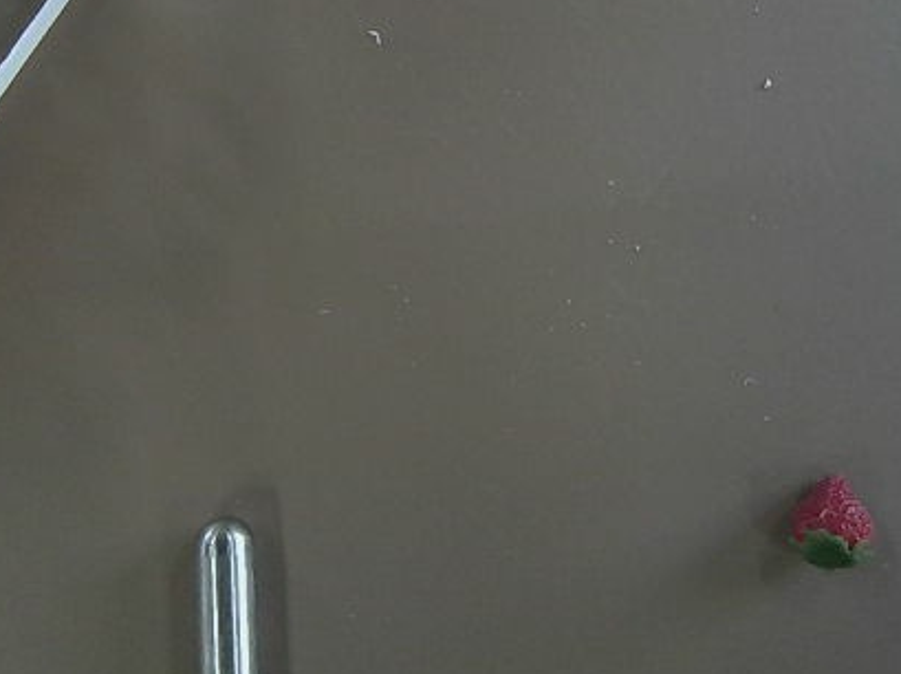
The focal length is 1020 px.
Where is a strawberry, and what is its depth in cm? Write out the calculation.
Pixel: (833, 529)
Endpoints: (800, 547), (863, 506)
Size in the image = √((863 − 800)² + (547 − 506)²) = 75 px
Real size ≈ 3.1 cm
Depth = focal length × real size / size in the image = 1020 × 3.1 / 75 = 42.2 cm
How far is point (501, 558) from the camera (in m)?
0.425
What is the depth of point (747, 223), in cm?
45.2
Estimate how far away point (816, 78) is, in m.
0.463
